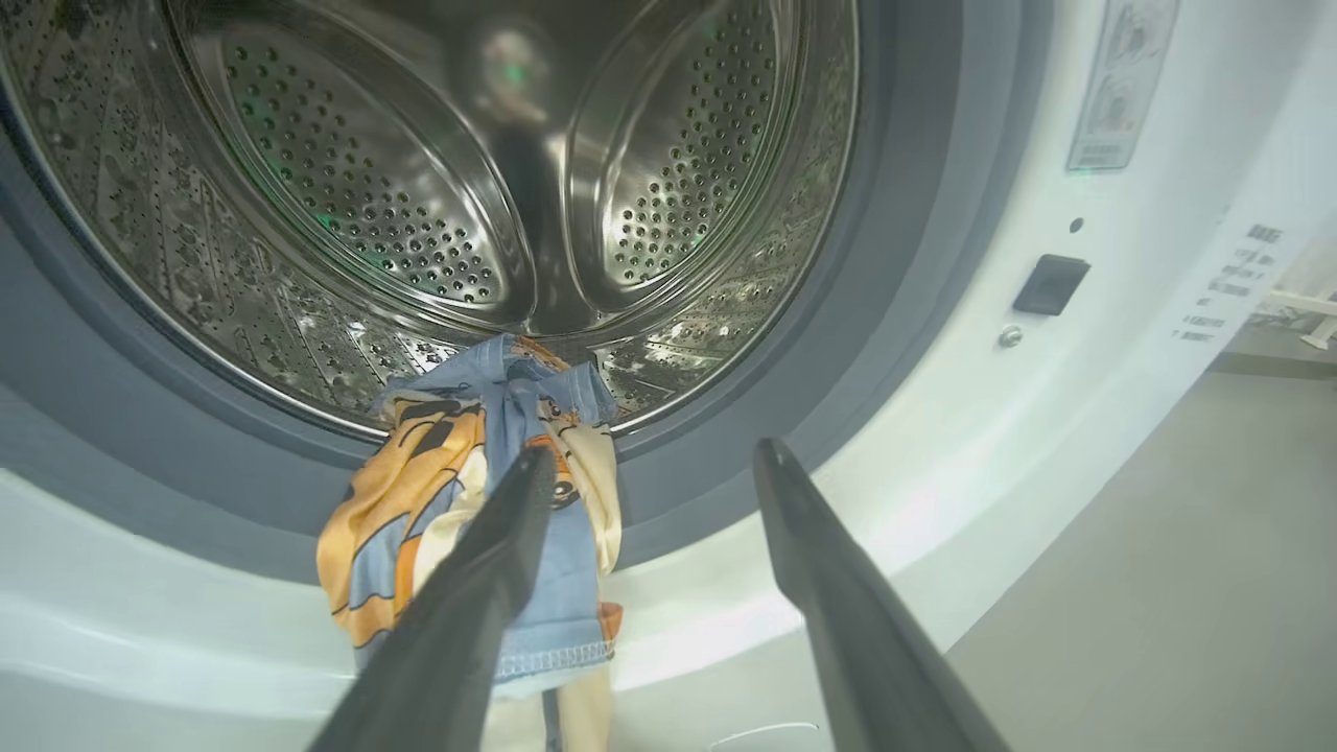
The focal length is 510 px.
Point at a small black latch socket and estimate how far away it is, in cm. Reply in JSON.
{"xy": [1056, 278], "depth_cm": 16.9}
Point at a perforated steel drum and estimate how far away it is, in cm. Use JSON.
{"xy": [369, 181], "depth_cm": 44.2}
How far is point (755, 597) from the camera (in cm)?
25.5
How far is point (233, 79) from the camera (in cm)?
38.0
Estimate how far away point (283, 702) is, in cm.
22.9
